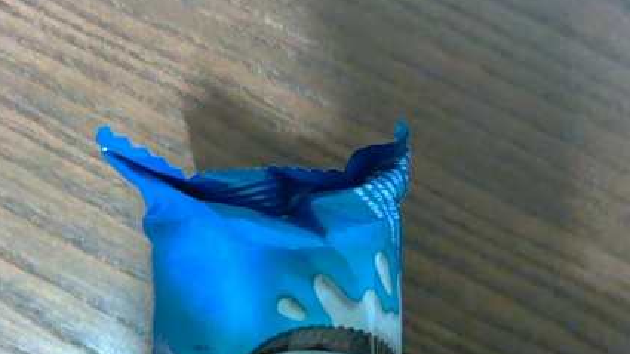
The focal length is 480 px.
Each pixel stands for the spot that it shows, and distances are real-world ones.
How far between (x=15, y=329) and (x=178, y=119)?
0.059 m

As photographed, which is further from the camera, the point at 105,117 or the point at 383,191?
the point at 105,117

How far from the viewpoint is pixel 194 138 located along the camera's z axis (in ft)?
0.356

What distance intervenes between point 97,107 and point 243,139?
3.4 centimetres

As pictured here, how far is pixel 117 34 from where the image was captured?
111mm

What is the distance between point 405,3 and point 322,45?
2.2 centimetres

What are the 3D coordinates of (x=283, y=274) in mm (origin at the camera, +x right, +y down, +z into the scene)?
(-5, 14, 70)

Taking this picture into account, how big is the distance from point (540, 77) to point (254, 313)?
0.296 feet

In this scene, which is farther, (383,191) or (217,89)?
(217,89)

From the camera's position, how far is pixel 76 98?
108mm

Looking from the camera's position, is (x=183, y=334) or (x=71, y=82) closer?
(x=183, y=334)

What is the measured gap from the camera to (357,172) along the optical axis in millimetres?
86

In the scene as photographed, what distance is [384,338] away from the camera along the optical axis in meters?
0.073

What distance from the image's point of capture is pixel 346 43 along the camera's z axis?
11.5 centimetres

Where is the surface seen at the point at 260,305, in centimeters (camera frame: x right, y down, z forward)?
(-0.8, 1.9, 6.9)

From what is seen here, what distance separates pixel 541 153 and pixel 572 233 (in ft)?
0.064

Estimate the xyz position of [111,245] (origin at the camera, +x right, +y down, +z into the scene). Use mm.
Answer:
(-45, 15, 103)

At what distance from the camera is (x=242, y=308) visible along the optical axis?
2.70 inches

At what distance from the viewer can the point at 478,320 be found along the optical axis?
10.8cm

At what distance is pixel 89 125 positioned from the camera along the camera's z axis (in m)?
0.107
